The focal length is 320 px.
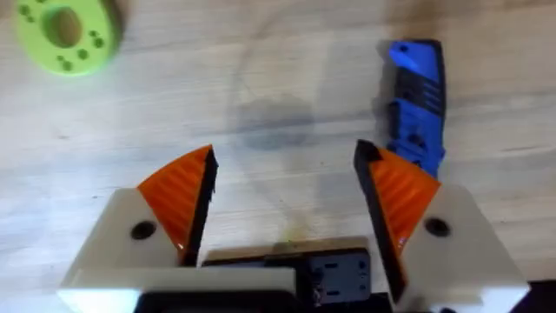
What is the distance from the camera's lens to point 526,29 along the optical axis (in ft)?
0.99

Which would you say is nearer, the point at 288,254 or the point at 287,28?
the point at 287,28

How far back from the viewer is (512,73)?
0.31 metres

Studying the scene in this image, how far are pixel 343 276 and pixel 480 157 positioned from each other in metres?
0.20

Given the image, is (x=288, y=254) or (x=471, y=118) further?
(x=288, y=254)

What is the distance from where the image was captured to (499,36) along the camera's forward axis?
0.30 meters

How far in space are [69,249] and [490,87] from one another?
1.625 ft

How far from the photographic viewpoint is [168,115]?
0.33 meters

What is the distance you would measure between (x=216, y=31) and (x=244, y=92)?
0.07 m

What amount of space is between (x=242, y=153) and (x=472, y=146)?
241 mm

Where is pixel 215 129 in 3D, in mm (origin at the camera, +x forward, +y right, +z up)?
(336, -70, 24)

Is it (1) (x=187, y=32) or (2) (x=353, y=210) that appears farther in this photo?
(2) (x=353, y=210)

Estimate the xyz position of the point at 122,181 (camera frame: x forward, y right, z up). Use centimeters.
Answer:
(35.3, -17.7, -3.3)

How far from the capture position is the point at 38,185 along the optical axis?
35.5 cm

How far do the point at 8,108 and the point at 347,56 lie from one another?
1.176 ft

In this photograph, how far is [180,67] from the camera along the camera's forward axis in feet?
1.06

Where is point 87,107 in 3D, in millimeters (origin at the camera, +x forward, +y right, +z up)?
(334, -205, 47)

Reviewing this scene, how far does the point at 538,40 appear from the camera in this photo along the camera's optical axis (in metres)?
0.30

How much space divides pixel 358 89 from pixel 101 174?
0.956 ft

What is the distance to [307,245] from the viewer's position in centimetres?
36.5

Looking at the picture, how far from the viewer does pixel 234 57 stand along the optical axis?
0.32 metres
